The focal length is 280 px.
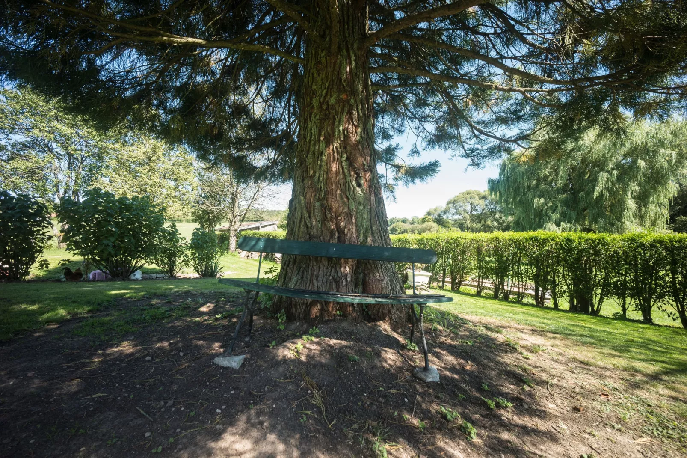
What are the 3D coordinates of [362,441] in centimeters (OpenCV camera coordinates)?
(11, 123, 161)

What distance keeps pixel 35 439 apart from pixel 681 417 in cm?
416

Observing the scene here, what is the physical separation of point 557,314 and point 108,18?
842 centimetres

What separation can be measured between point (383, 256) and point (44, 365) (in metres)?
2.95

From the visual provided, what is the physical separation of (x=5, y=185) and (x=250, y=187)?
1452 cm

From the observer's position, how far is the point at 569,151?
171 inches

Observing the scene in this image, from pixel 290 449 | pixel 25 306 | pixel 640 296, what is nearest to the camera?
pixel 290 449

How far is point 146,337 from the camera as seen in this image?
9.12 ft

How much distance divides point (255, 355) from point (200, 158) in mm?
4460

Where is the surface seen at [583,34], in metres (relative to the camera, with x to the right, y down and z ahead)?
(2.57, -2.08, 2.97)

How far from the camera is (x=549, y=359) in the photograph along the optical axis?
2928mm

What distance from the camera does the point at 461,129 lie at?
5609 mm

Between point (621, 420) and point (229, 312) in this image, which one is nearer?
point (621, 420)

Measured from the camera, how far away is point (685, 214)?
910 inches

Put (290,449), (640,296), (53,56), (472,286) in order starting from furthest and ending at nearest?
(472,286)
(640,296)
(53,56)
(290,449)

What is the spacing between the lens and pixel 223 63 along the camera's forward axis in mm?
4277

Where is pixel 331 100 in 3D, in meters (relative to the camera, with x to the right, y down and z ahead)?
(-0.13, -1.45, 3.14)

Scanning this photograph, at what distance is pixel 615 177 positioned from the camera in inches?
545

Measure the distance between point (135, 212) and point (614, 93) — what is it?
29.4 feet

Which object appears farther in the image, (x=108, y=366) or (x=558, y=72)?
(x=558, y=72)

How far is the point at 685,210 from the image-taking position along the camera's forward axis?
906 inches

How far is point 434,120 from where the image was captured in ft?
18.9

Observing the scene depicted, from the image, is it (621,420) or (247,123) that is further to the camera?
(247,123)
